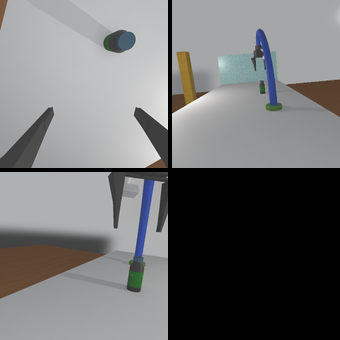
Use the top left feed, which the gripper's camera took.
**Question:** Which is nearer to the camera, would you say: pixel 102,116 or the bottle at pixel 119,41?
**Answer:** the bottle at pixel 119,41

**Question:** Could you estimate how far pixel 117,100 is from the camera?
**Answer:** 33.6 centimeters

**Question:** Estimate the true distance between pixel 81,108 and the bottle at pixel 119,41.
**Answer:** 26.8 centimeters

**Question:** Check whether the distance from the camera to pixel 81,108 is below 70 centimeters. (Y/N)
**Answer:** Y

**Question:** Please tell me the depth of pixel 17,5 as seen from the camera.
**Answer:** 23.1 centimeters

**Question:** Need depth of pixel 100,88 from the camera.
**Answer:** 31.7 centimeters

